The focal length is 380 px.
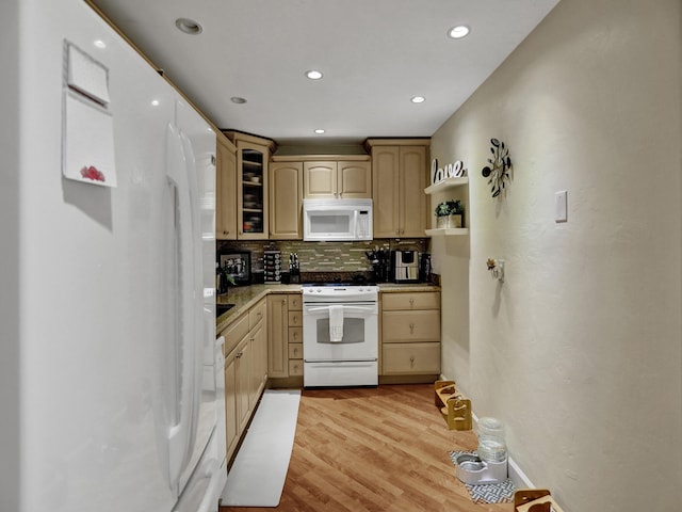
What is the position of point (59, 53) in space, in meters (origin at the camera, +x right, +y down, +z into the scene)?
(-0.35, -0.25, 0.47)

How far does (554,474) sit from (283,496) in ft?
4.31

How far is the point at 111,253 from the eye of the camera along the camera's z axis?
1.86 ft

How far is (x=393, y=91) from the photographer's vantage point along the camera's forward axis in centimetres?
262

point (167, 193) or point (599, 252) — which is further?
point (599, 252)

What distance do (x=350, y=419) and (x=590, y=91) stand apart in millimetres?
2467

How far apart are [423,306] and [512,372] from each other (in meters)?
1.40

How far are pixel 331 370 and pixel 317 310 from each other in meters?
0.56

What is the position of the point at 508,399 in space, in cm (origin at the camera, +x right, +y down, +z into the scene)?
(96, 82, 216)

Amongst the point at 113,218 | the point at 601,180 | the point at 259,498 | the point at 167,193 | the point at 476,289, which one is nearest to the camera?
the point at 113,218

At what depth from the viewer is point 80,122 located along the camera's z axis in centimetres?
50

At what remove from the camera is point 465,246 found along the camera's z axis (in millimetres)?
2857

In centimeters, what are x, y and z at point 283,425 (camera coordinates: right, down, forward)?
(-41, 123, 274)

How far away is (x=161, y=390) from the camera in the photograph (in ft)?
2.32

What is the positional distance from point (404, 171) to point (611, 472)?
2.95m

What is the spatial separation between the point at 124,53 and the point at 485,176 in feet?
7.04

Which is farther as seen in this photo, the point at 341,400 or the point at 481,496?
the point at 341,400

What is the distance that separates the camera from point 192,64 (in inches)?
86.8

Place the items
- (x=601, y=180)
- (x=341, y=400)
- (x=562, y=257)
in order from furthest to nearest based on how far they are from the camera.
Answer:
(x=341, y=400)
(x=562, y=257)
(x=601, y=180)

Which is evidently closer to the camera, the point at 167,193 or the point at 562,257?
the point at 167,193

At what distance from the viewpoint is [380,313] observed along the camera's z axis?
3.47 meters

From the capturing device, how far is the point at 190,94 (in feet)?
8.69

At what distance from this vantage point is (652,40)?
1163mm
